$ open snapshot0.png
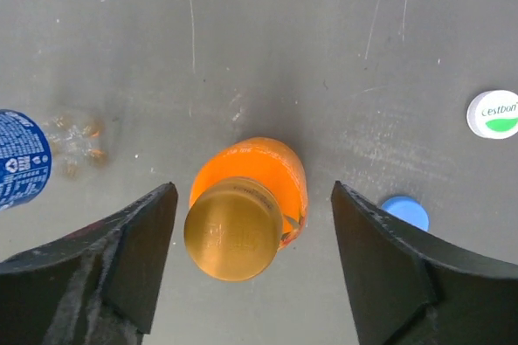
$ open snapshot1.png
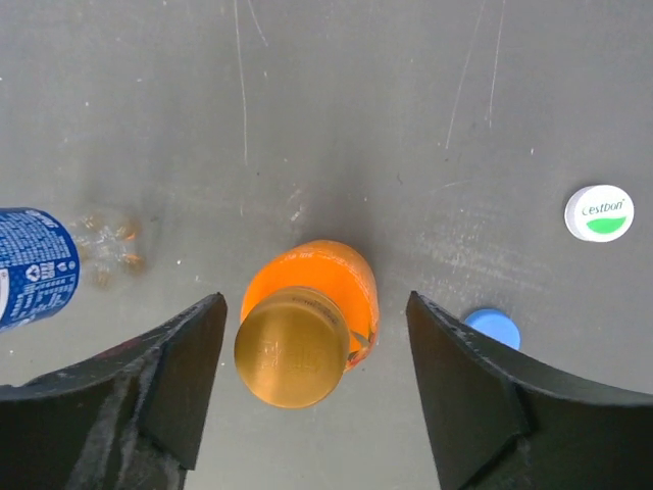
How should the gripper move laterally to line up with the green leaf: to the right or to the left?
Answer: right
